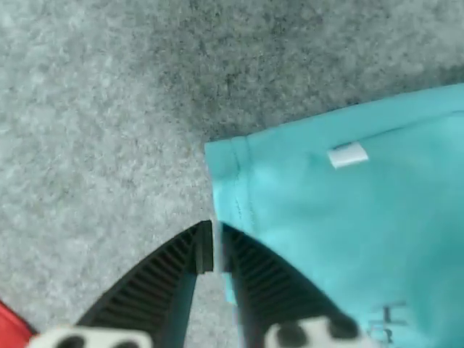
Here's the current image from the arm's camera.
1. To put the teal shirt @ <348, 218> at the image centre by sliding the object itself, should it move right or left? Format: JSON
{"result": "left"}
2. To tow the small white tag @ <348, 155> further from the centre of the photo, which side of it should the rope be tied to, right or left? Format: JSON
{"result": "right"}
